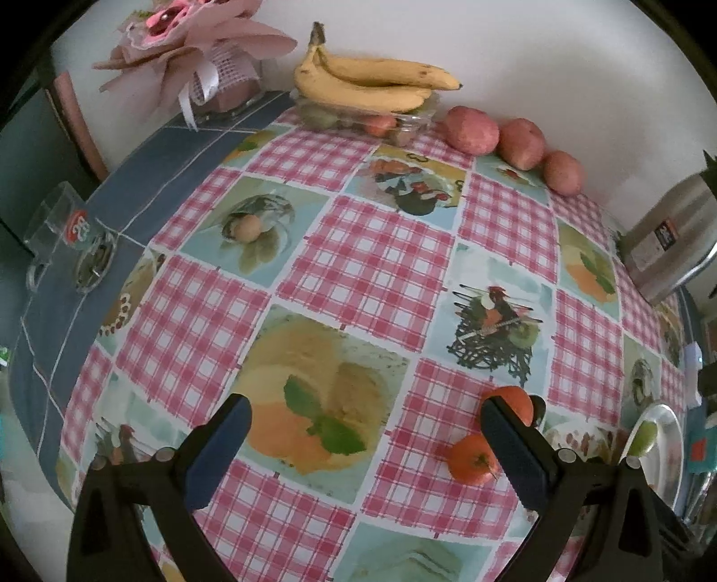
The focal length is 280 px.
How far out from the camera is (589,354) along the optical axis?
21.1 cm

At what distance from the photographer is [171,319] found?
7.75 inches

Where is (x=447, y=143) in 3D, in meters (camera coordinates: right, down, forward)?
(0.119, -0.243, 0.322)

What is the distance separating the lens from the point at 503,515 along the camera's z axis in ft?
0.50

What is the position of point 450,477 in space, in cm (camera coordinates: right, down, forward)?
(6.3, 11.7, 16.8)

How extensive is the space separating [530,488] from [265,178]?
330 mm

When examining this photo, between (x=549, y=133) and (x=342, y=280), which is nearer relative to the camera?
(x=342, y=280)

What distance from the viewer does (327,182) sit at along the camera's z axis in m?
0.26

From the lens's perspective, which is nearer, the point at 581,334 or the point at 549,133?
the point at 581,334

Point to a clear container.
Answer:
(403, 123)

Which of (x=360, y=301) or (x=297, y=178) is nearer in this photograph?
(x=360, y=301)

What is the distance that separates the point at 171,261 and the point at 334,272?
164 millimetres

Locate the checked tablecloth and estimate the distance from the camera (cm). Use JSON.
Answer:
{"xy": [372, 251], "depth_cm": 23.5}

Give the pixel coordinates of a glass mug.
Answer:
[67,233]

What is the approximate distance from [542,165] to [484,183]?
13.6 centimetres

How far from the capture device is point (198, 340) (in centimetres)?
19.3

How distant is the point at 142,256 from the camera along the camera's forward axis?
0.716ft

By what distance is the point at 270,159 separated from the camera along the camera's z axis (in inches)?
10.93

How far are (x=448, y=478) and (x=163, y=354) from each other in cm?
24.4

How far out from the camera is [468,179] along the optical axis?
0.29m

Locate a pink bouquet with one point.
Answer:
(179,45)
